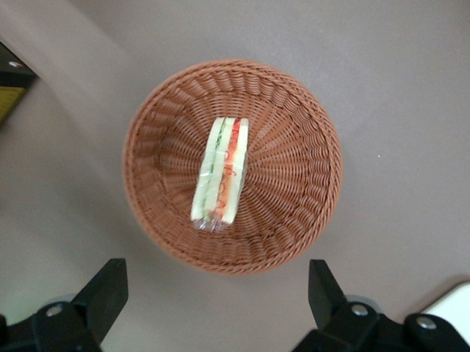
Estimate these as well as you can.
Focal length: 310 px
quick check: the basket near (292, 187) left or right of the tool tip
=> Right.
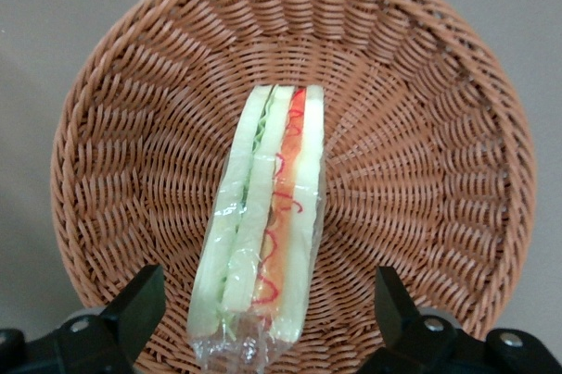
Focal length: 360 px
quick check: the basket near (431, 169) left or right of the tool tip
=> Right.
